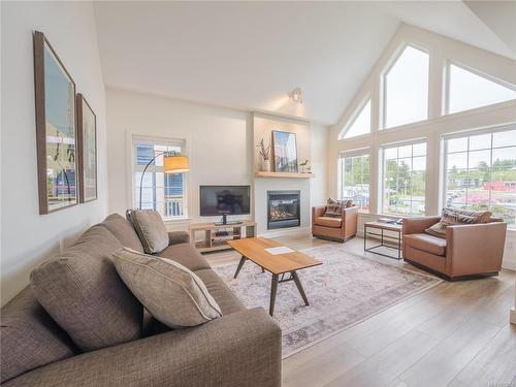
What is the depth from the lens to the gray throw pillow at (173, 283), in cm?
81.7
